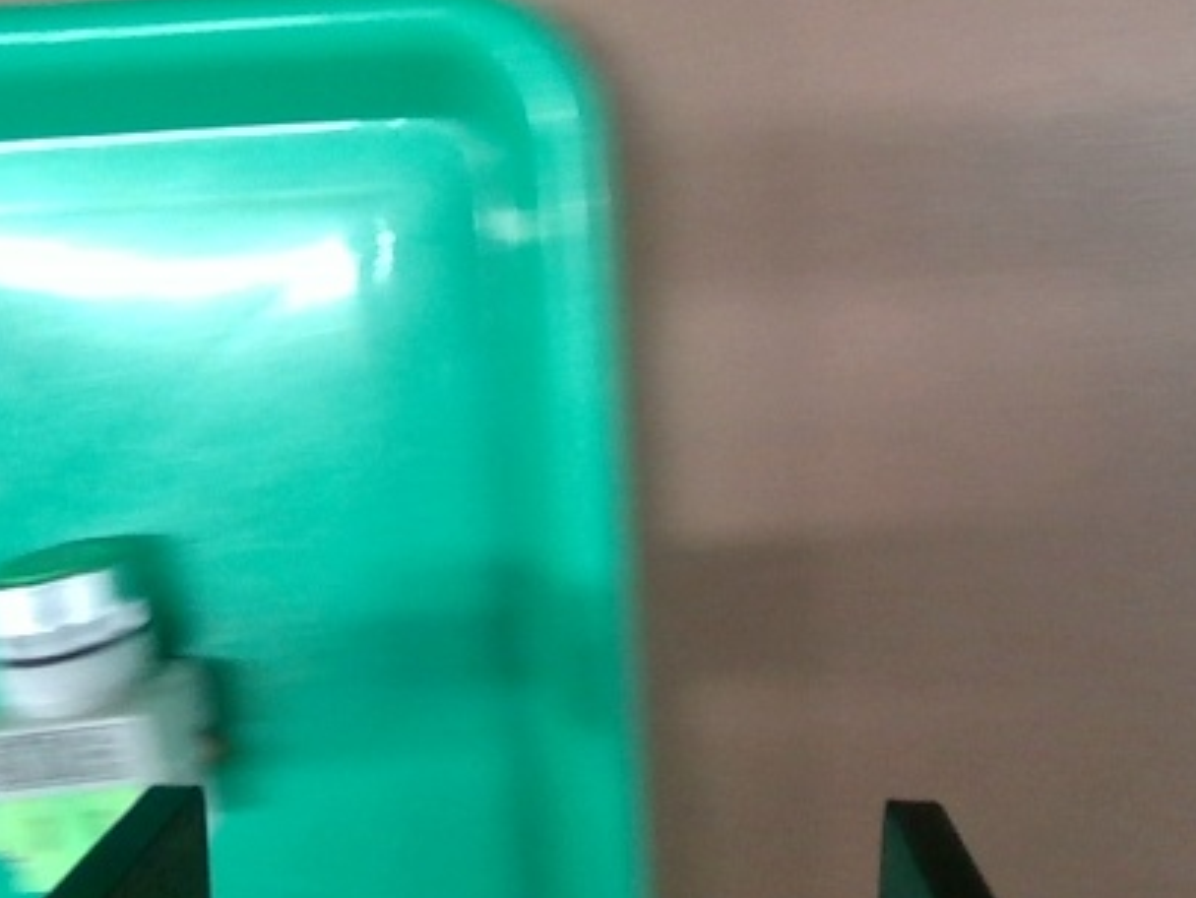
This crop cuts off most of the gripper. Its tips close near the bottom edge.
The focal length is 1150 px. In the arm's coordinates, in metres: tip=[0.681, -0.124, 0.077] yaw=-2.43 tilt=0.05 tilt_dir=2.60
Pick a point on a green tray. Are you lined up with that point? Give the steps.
Green tray: at (603, 598)
Where the gripper would land: (560, 703)
Gap right in the picture ≈ 0.009 m
Gap up in the picture ≈ 0.024 m
Picture right, in the arm's axes = (cos(yaw), sin(yaw)) = (cos(-2.43), sin(-2.43)) = (-0.757, -0.653)
Picture up, in the arm's axes = (-sin(yaw), cos(yaw)) = (0.653, -0.757)
Move = gap right × picture right + gap up × picture up = 0.009 × (-0.757, -0.653) + 0.024 × (0.653, -0.757) = (0.009, -0.024) m
New position = tip + move = (0.681, -0.124) + (0.009, -0.024) = (0.690, -0.148) m
Length of the move = √(0.009² + (-0.024)²) = 0.026 m
Lined up (within 0.02 m)? 0.026 ≥ 0.02, so no
